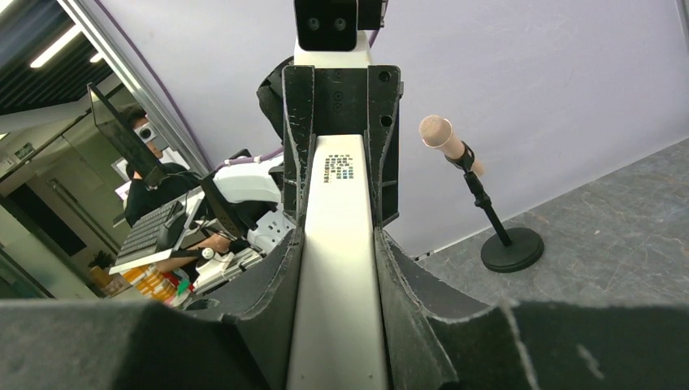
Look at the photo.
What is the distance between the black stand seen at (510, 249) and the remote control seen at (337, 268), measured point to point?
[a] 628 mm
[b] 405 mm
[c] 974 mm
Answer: [a]
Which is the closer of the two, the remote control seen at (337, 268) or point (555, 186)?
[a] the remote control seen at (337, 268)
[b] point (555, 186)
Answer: [a]
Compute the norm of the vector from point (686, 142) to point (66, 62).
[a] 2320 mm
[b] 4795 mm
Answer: [b]
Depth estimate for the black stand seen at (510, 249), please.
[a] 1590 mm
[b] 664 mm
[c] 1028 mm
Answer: [b]
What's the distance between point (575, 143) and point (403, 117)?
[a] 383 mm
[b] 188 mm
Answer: [a]
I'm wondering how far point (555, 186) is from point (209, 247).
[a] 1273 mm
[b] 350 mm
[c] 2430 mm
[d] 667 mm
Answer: [a]
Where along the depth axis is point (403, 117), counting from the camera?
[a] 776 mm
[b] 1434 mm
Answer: [a]
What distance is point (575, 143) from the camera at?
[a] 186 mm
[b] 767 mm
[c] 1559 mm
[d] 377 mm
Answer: [b]
